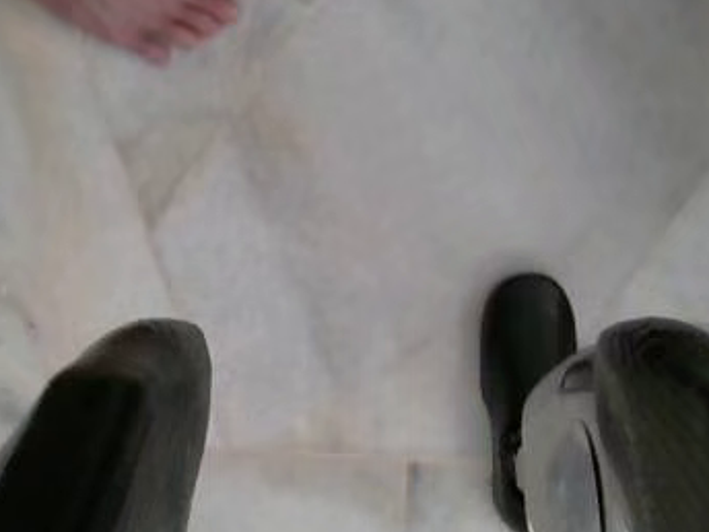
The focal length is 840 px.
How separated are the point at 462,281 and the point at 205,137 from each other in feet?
0.775

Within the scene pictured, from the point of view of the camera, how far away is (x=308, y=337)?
659 millimetres

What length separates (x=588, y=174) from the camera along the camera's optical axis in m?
0.645

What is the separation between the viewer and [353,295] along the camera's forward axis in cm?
65.6

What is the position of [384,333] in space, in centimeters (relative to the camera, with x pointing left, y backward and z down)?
(-2.3, -65.4, 5.3)

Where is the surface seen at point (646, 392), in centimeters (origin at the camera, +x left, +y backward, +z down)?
(-3.1, -8.8, 1.3)

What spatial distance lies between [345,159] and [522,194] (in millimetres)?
141

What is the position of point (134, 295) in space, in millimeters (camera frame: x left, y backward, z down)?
(179, -673, 25)

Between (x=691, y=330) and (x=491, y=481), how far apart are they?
58.0 cm

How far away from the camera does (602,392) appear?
0.340 ft

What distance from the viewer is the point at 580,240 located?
2.113 ft

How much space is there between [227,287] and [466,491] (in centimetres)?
24.8

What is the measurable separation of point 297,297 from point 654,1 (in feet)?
1.181

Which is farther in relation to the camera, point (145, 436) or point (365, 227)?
point (365, 227)

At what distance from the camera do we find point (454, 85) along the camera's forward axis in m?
0.656

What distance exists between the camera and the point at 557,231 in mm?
646

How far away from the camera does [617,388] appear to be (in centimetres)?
9.6

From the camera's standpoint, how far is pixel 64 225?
68.2cm

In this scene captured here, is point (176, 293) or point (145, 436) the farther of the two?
point (176, 293)

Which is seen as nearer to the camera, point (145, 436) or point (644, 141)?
point (145, 436)

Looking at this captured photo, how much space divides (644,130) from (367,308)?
253 millimetres
